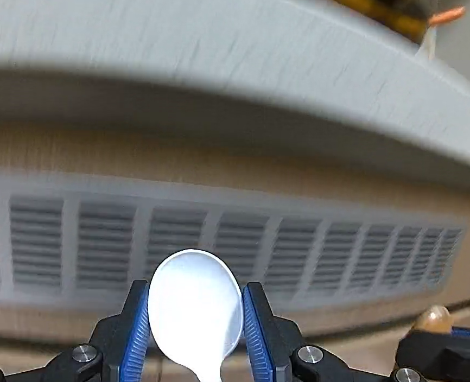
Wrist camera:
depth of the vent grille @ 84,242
~16.0 cm
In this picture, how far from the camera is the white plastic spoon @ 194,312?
~11.0 cm
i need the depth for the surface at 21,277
~15.3 cm
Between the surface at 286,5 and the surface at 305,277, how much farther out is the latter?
~8.3 cm
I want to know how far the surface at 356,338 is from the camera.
~28.2 cm
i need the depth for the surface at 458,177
~25.6 cm
